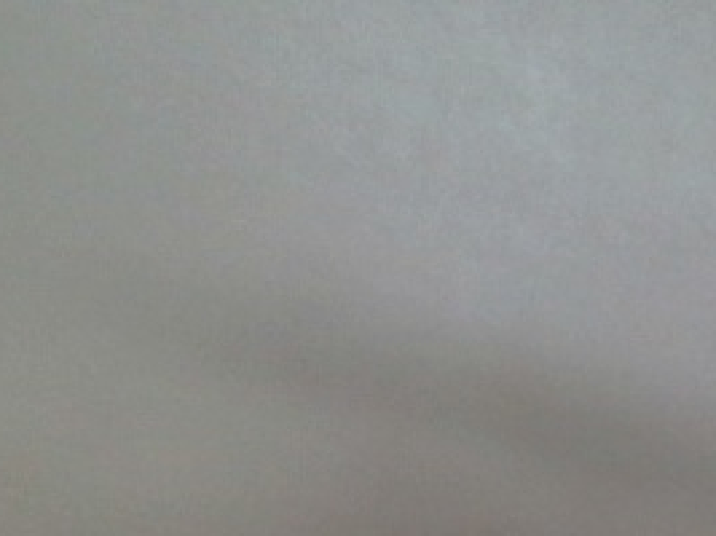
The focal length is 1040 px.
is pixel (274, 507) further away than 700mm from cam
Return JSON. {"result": false}
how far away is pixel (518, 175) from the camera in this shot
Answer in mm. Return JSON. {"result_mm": 519}
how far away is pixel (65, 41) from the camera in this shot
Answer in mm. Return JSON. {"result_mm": 554}
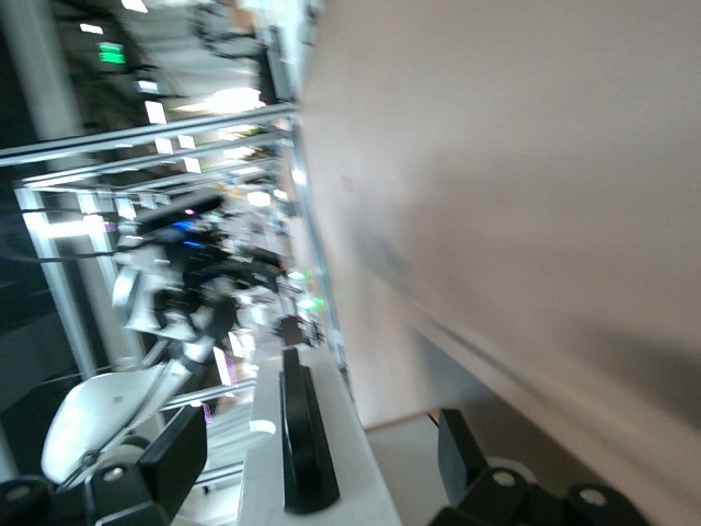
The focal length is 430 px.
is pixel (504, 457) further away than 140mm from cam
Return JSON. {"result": true}
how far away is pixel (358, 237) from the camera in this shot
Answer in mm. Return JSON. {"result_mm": 766}
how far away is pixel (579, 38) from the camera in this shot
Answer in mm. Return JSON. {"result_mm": 170}
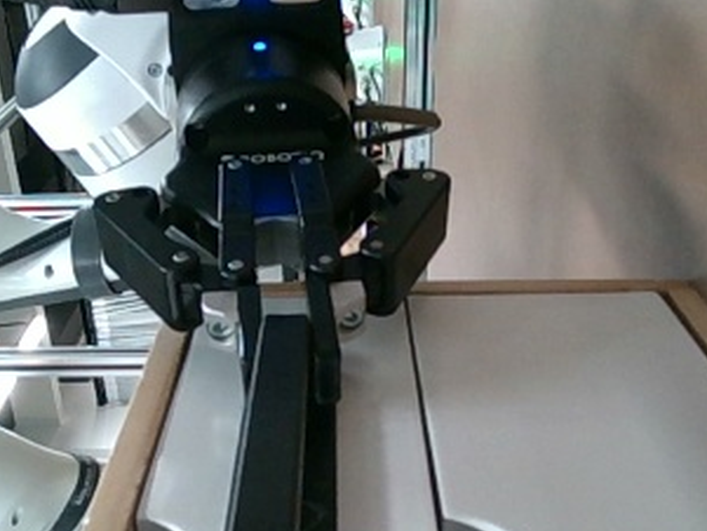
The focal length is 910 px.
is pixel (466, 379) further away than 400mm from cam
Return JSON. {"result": false}
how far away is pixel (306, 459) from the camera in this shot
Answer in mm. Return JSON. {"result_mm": 232}
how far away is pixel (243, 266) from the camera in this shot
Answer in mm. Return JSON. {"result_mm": 267}
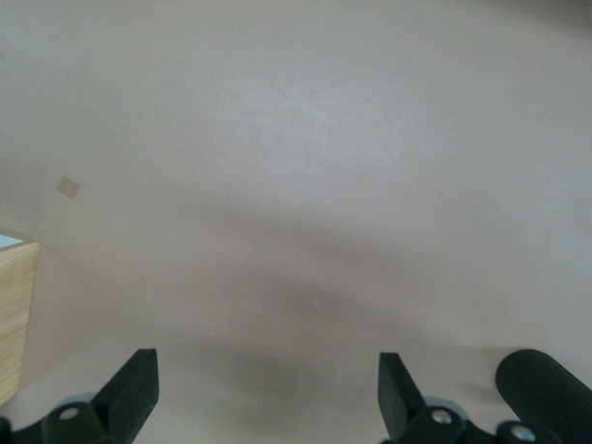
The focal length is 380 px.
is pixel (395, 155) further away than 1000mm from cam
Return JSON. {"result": false}
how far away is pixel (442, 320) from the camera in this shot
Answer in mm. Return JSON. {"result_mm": 557}
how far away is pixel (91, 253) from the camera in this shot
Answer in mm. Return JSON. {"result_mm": 563}
